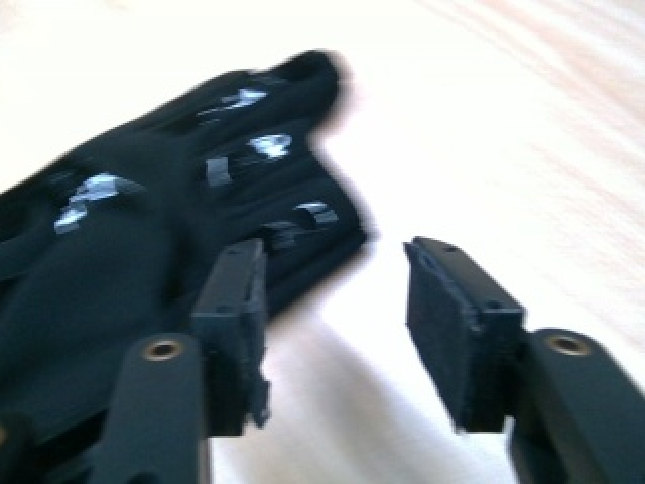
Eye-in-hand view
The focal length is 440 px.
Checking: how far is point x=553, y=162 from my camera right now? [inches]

about 6.8in

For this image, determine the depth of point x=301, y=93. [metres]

about 0.164m

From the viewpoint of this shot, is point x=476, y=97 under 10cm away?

no

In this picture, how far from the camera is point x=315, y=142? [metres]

about 0.173m

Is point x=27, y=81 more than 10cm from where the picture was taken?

yes

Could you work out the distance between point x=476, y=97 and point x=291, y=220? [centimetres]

about 10.4cm

